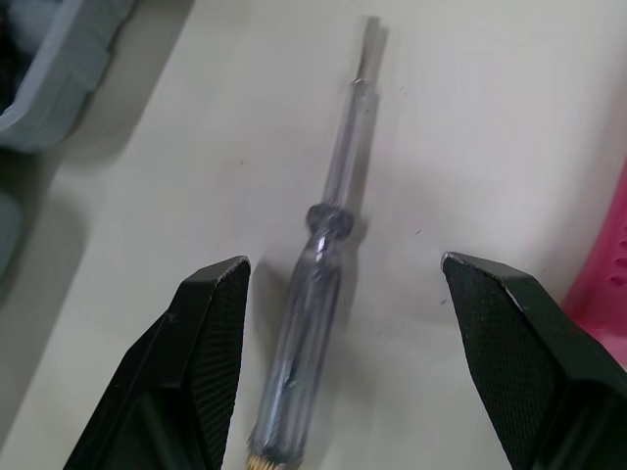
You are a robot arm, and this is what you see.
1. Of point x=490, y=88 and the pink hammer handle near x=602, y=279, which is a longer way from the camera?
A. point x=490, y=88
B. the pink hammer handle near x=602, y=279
A. point x=490, y=88
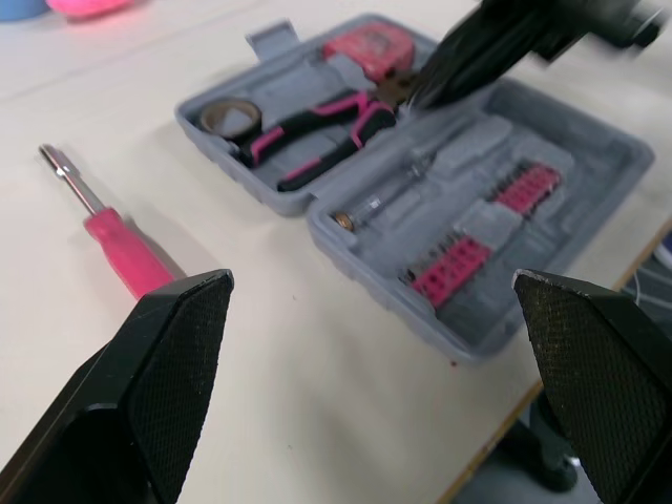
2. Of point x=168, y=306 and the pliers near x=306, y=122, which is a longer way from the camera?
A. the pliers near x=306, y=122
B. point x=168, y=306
A. the pliers near x=306, y=122
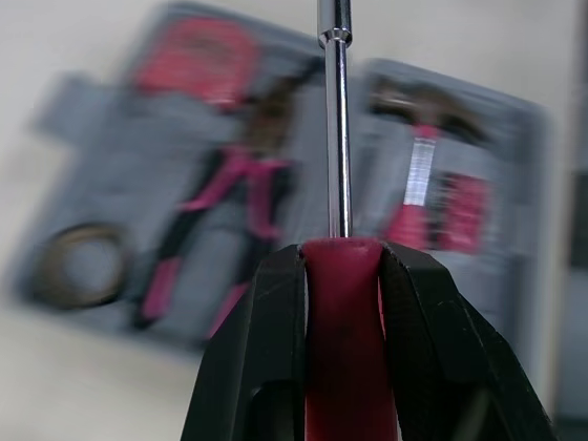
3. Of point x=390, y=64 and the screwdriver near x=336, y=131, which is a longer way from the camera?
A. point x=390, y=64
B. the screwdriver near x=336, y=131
A. point x=390, y=64
